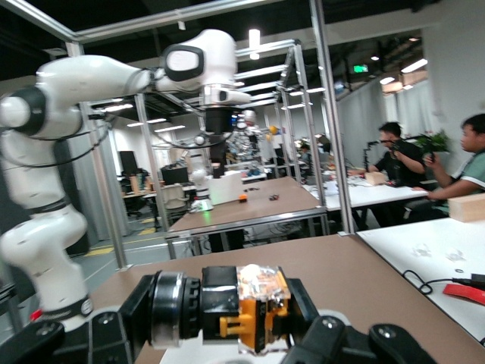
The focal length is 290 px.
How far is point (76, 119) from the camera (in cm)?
81.4
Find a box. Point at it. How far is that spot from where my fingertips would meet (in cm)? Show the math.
Where the fingertips would meet: pixel (225, 290), depth ≈ 16.4 cm
Box: pixel (467, 208), depth ≈ 130.1 cm
Ahead = object depth − fingertip depth = 130.1 − 16.4 = 113.7 cm
Right of the fingertips ≈ 100.9 cm
Down from the fingertips ≈ 5.5 cm
Straight-line distance = √(ahead² + right² + down²) = √(113.7² + 100.9² + 5.5²) = 152.1 cm
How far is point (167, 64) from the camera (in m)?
0.735
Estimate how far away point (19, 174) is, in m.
0.738
